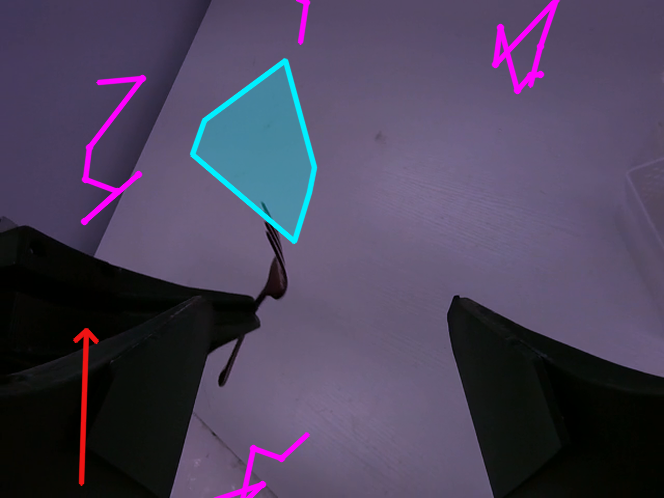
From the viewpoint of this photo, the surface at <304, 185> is 55 cm away.
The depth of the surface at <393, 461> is 41 cm.
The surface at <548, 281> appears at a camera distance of 38 cm.
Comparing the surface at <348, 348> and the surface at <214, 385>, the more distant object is the surface at <214, 385>.
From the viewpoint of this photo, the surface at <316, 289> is 51 cm away.
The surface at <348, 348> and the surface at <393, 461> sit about 12 cm from each other.
